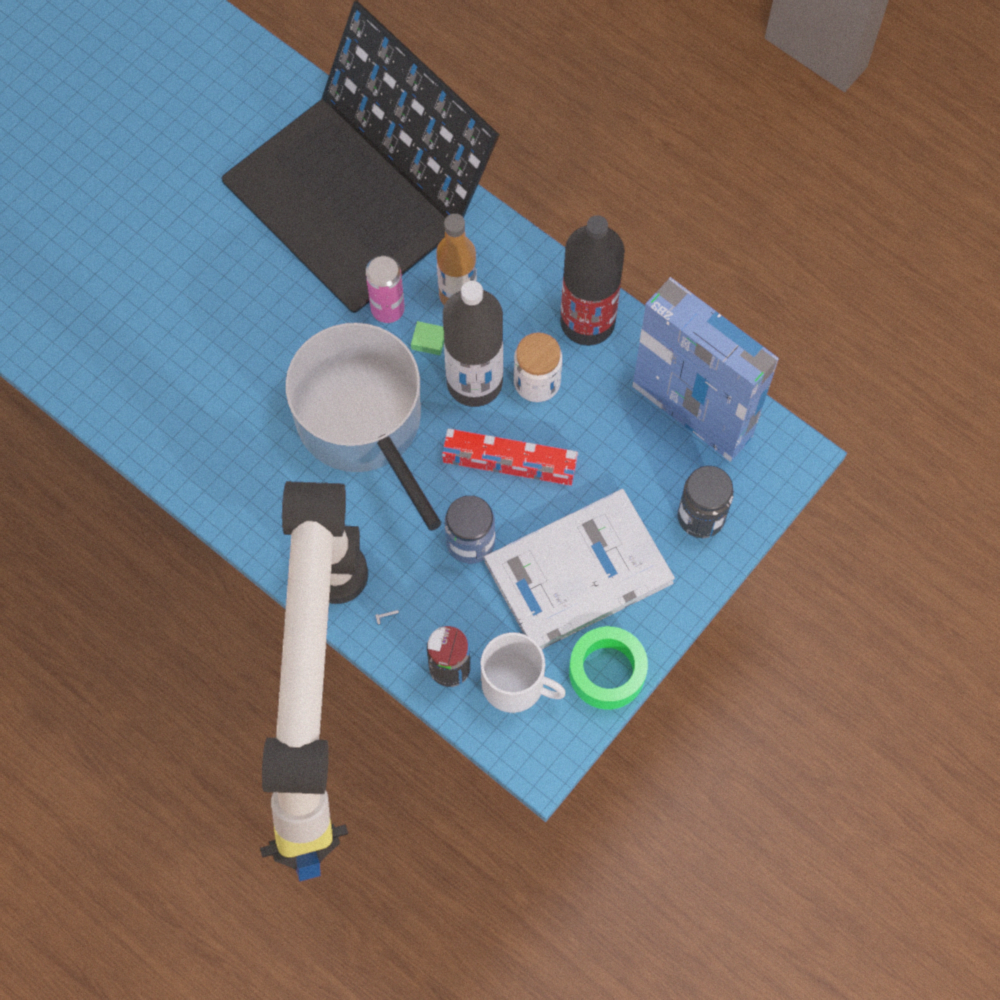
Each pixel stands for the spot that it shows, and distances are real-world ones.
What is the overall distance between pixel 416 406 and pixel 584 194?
1255 millimetres

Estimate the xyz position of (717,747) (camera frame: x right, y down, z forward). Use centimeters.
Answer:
(40.6, 46.2, 353.7)

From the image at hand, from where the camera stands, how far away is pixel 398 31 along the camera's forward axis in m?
4.090

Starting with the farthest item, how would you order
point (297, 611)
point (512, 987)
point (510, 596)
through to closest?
1. point (512, 987)
2. point (510, 596)
3. point (297, 611)

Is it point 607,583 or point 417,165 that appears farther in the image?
point 417,165

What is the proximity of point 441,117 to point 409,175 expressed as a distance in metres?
0.140

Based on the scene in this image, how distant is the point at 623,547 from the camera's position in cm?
283.4

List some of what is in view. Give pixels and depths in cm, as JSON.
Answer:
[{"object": "laptop", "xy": [367, 163], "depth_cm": 307.9}, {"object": "box", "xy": [509, 457], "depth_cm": 287.0}]

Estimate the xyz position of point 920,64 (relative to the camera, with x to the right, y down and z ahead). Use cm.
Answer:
(90.1, -93.3, 406.1)

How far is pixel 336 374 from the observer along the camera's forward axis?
2956 millimetres

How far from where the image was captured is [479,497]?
277.2 centimetres

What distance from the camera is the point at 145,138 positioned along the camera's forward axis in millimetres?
3110

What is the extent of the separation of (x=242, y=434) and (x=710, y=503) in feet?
2.402

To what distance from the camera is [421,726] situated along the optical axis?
3.551 m

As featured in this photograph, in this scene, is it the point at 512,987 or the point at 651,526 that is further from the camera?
the point at 512,987

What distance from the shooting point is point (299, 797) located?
243.0 centimetres

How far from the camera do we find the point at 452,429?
9.470 feet

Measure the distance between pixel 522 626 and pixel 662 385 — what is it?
0.425 metres
